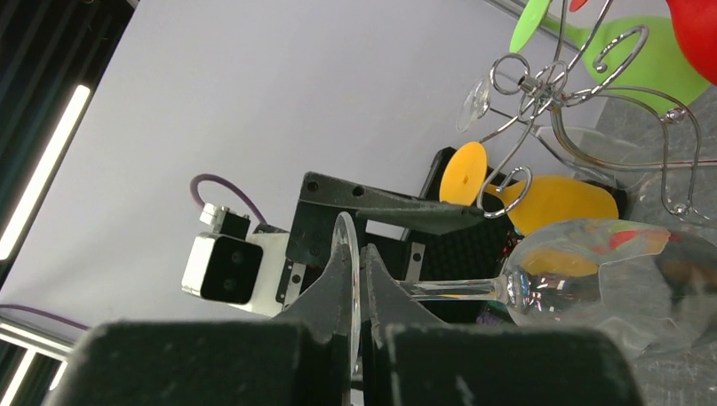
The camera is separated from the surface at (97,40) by 231.4 centimeters.
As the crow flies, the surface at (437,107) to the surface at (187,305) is 65.7 centimeters.
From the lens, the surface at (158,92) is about 75.2 centimeters away.
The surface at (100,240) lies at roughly 75.1 centimeters from the camera.
